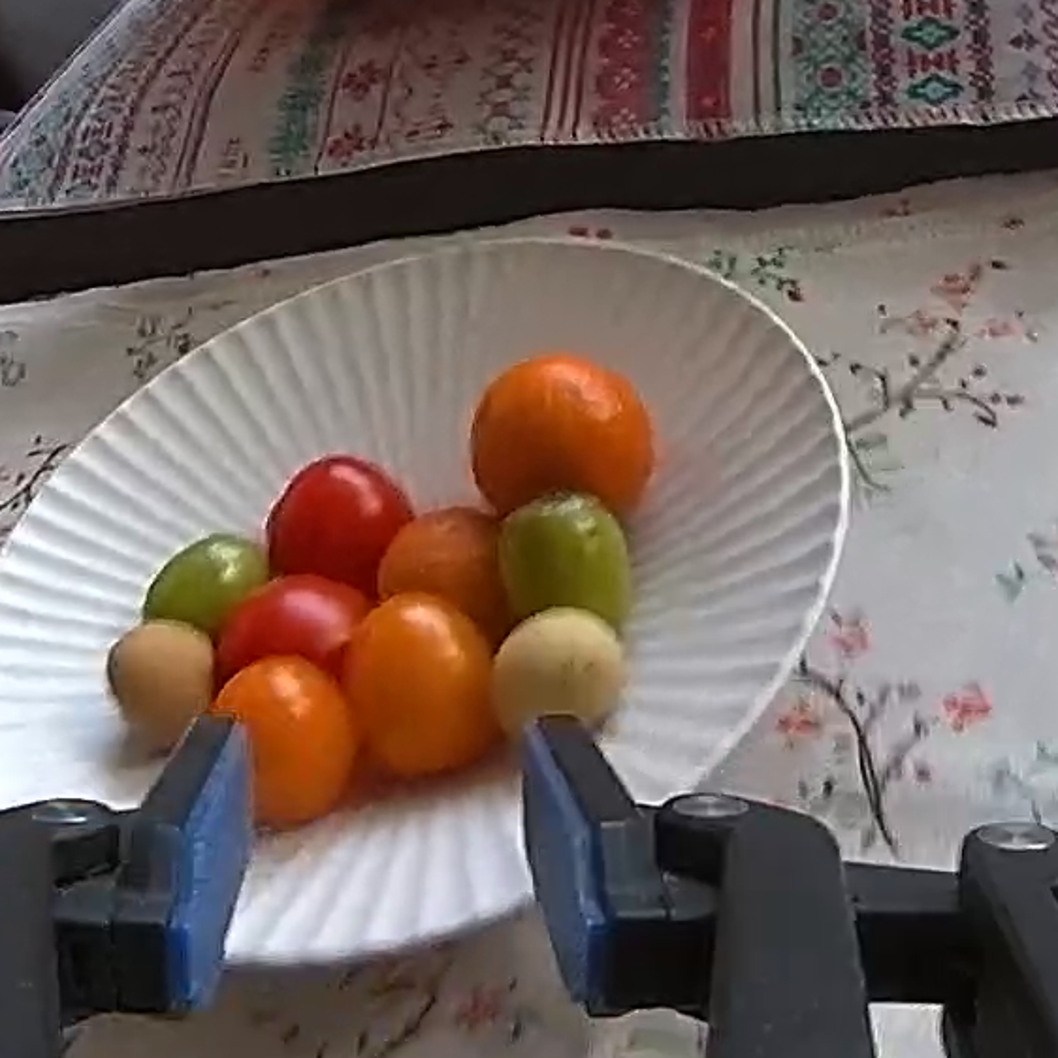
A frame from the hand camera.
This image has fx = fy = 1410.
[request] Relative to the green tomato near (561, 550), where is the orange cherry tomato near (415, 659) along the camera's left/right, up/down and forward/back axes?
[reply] left 31 millimetres; down 22 millimetres; back 4 millimetres
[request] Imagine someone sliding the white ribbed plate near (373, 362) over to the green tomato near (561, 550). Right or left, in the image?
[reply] right
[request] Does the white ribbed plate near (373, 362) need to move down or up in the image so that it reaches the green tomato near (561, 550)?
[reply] down
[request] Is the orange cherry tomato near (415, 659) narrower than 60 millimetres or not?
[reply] yes
